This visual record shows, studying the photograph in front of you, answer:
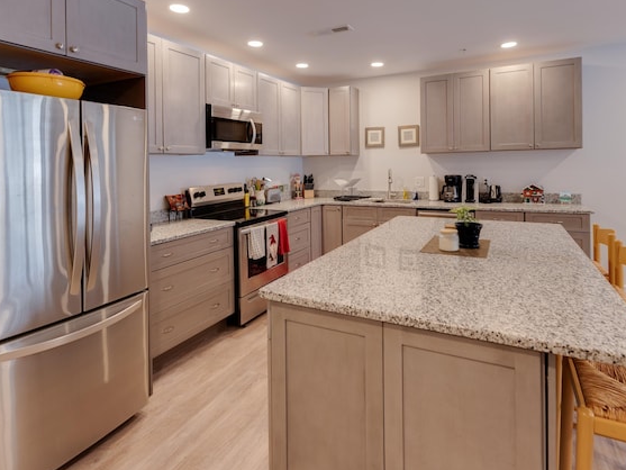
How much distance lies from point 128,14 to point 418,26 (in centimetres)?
240

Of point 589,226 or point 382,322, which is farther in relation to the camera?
point 589,226

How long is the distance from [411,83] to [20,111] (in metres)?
4.53

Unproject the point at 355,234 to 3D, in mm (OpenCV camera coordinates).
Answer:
(508, -7, 5046)

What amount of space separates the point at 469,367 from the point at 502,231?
174cm

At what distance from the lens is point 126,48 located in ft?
7.42

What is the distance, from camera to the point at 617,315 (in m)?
1.23

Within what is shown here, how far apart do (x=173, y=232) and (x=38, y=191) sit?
1.32 meters

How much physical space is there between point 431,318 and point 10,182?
1.62 meters

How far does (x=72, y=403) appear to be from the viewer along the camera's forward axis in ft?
6.33

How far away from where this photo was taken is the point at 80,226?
1.90 metres

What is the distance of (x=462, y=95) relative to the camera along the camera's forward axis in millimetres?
4676

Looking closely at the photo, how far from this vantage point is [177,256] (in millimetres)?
2921

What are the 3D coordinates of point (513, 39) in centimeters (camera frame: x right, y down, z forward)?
(189, -184, 402)

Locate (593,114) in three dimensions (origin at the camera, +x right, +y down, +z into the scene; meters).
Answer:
(2.90, -1.25, 4.38)

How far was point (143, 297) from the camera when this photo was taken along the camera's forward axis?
2305 mm

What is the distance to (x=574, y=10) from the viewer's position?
10.9 ft

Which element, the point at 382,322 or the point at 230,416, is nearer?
the point at 382,322

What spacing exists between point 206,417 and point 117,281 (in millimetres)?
896

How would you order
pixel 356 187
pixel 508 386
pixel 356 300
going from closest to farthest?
pixel 508 386 → pixel 356 300 → pixel 356 187

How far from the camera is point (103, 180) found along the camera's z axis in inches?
79.5

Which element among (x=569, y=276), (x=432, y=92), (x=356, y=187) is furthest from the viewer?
(x=356, y=187)

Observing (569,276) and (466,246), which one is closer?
(569,276)
